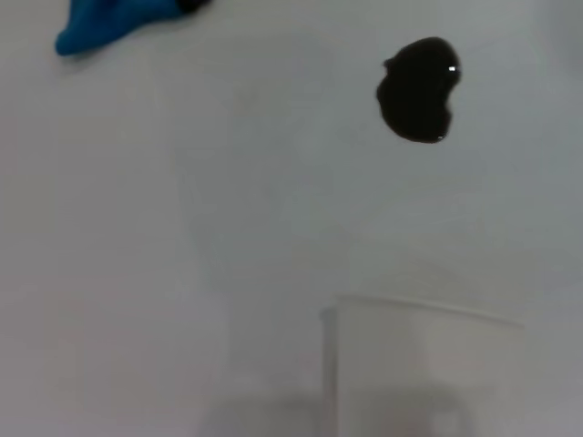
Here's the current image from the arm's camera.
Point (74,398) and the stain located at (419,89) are 23.5 centimeters apart.
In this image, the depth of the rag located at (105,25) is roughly 34.7 centimeters.
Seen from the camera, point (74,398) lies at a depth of 28.5 centimeters.
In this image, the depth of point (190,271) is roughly 29.4 centimeters.
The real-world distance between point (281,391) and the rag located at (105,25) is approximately 24.5 centimeters.
